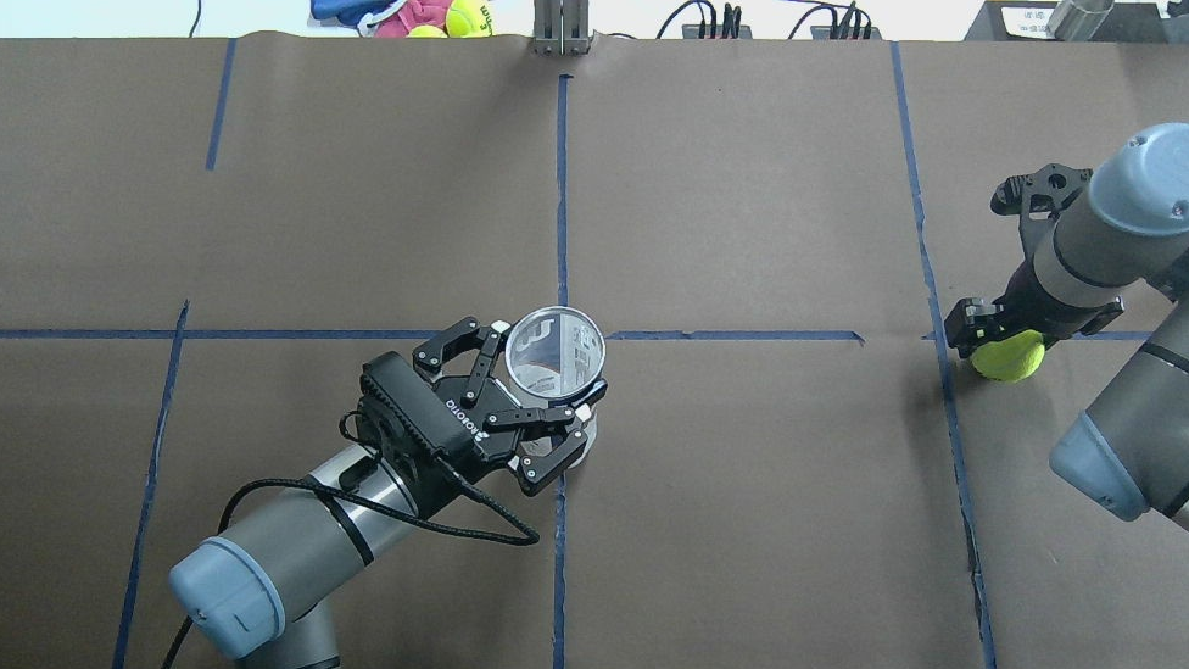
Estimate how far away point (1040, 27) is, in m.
1.09
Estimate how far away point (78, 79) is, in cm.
101.7
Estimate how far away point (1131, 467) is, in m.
0.59
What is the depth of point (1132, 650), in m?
0.79
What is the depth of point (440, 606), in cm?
79.6
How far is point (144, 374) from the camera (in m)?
0.87
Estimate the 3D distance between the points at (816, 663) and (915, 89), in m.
0.69
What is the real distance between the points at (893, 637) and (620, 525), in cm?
27.3
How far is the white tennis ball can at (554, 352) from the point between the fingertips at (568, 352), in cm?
7.1
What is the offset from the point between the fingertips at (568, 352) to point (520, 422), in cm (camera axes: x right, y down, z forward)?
-3.4, 5.6, -5.2
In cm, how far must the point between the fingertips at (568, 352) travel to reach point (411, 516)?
18.6
